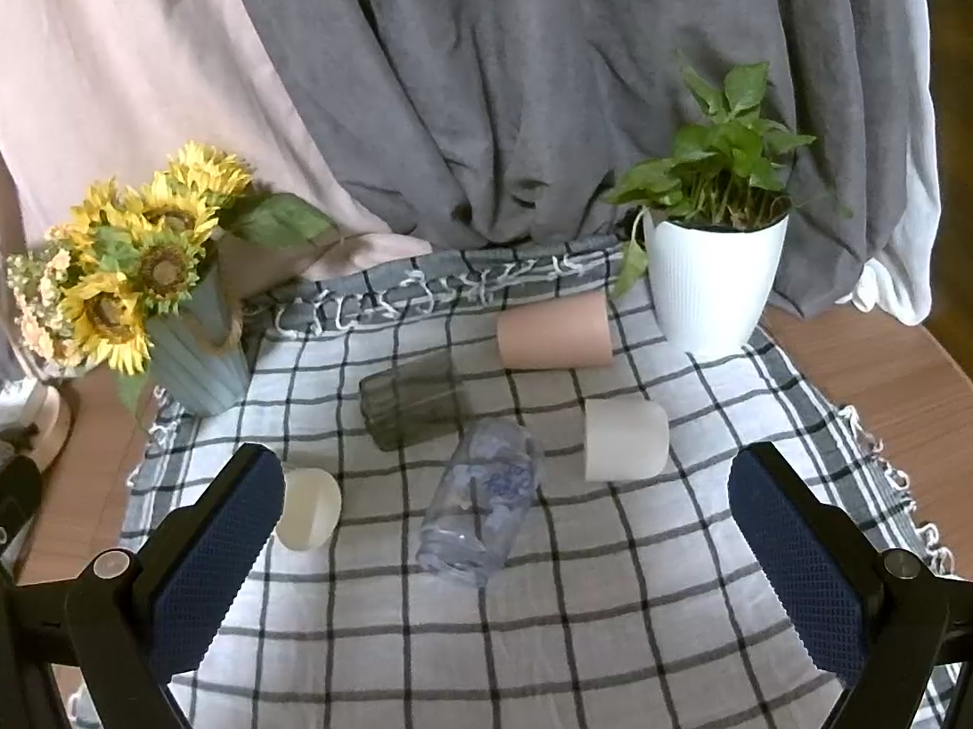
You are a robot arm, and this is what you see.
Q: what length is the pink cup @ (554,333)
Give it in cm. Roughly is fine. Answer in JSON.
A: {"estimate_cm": 11}
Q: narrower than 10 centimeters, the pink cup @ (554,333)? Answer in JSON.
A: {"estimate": true}
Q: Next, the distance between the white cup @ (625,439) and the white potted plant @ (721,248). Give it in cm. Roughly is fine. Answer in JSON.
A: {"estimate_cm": 18}
